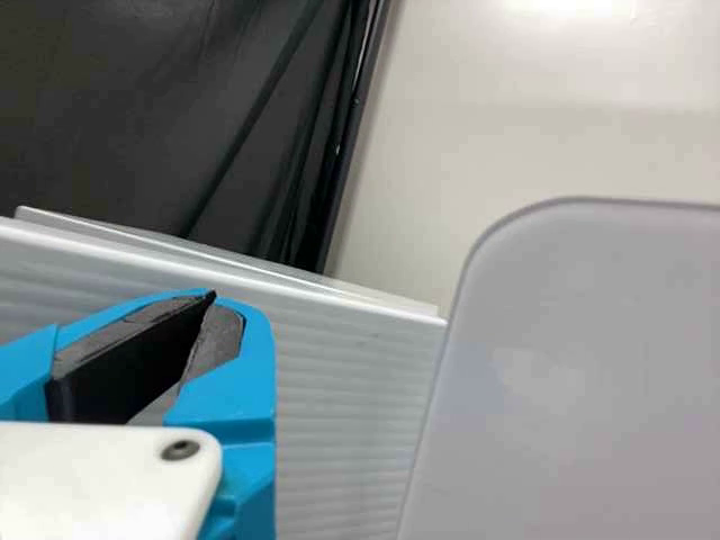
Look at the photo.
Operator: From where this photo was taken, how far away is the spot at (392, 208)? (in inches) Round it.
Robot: 38 in from the camera.
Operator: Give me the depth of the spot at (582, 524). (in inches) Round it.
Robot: Its depth is about 7 in.
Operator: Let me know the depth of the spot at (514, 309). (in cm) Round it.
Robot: About 20 cm from the camera.
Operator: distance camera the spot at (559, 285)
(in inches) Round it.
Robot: Depth: 8 in.
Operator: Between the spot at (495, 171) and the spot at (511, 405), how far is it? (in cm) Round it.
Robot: They're about 69 cm apart.
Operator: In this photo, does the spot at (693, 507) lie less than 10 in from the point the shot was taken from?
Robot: Yes.
